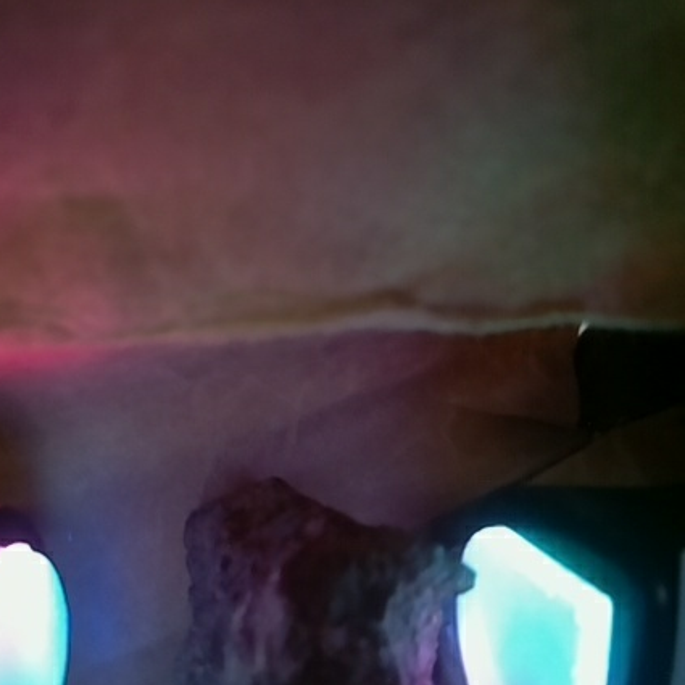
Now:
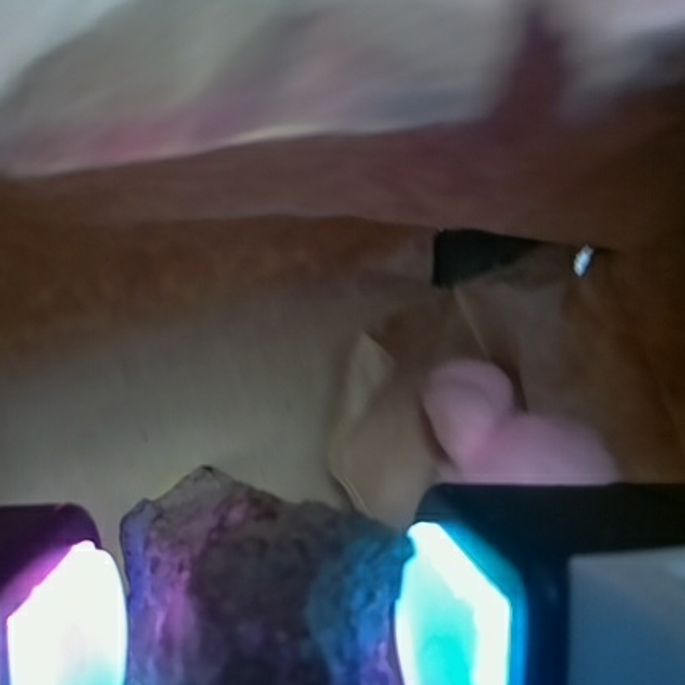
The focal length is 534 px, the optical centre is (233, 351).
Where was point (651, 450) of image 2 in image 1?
out of view
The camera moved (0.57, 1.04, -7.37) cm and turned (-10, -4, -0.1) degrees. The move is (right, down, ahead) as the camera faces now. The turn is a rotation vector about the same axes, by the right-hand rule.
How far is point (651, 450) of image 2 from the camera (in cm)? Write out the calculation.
Same point in image 1: out of view, so can't triangulate
Estimated depth ≈ 12.4 cm
